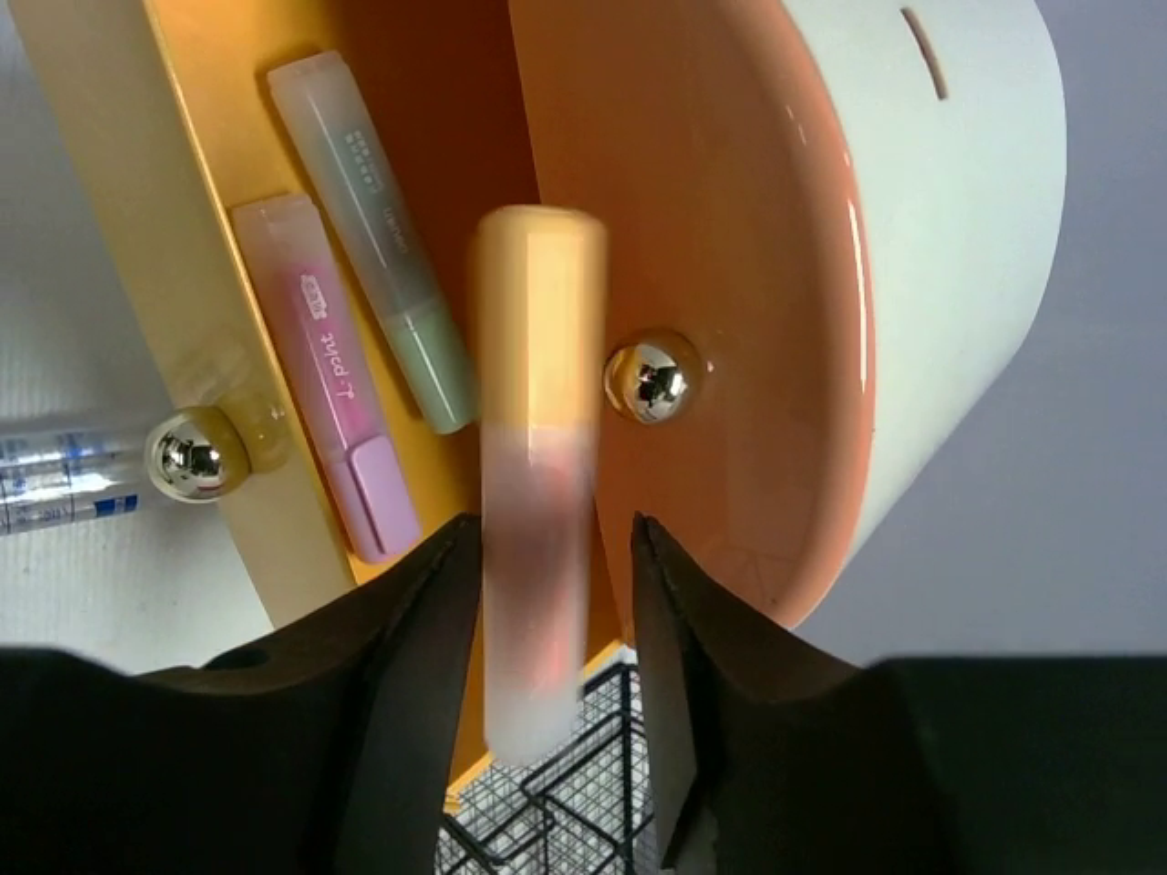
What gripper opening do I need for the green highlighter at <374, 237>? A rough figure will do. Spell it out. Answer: two centimetres
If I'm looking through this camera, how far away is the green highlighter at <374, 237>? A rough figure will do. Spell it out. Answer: twenty-one centimetres
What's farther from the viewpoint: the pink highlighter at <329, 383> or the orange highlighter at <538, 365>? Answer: the pink highlighter
